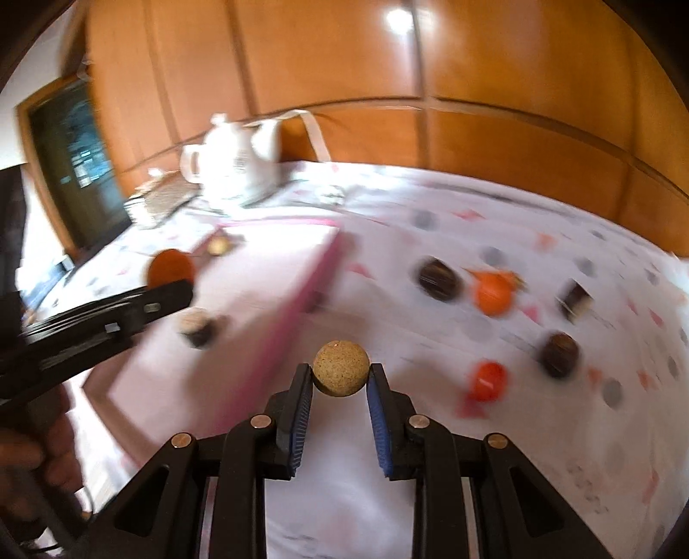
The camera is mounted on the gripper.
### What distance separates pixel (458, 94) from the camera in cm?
That's 29.2 centimetres.

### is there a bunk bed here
nope

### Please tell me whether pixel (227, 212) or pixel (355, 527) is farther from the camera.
Pixel (227, 212) lies farther out.

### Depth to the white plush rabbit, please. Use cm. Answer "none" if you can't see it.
none

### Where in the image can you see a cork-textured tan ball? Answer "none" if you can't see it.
(341, 368)

